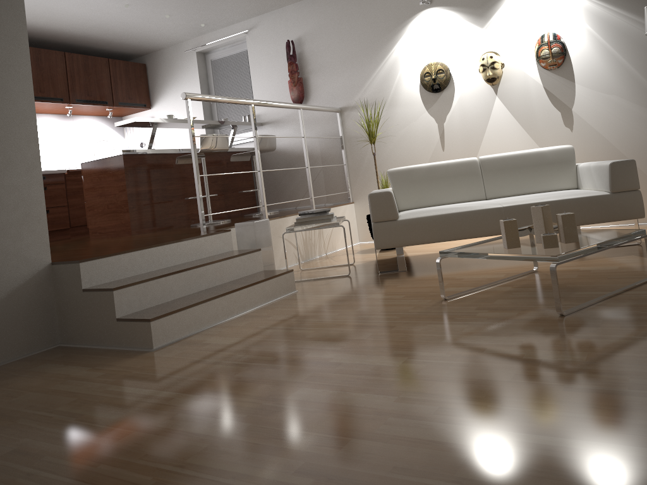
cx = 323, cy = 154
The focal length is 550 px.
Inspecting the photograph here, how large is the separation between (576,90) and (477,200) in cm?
147

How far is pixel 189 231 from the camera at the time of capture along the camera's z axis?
4.41m

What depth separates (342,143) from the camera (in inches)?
238

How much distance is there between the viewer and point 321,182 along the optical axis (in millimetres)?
6246

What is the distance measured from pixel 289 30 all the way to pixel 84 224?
10.9 feet

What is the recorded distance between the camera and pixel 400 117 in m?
5.73

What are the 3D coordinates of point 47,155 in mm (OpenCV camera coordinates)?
(-3465, 13, 6950)

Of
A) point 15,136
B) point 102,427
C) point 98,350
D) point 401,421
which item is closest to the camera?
point 401,421

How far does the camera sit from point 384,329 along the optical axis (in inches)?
97.0

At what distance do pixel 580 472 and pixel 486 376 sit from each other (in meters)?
0.60

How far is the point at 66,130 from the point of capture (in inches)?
284

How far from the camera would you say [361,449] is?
140cm

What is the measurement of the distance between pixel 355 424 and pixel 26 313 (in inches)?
83.8

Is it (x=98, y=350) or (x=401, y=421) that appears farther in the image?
(x=98, y=350)

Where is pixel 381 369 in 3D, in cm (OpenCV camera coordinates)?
(20, 76, 196)

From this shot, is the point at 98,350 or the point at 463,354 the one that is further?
the point at 98,350

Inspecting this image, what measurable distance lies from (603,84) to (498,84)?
34.8 inches

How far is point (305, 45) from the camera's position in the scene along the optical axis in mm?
6316

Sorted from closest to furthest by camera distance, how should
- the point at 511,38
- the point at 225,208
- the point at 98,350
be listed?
1. the point at 98,350
2. the point at 511,38
3. the point at 225,208

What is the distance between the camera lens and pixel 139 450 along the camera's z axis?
1563 millimetres

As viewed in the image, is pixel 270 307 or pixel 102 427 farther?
pixel 270 307

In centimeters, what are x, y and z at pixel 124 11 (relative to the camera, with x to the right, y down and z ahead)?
(-214, -153, 593)

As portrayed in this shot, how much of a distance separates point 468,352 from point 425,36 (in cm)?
406
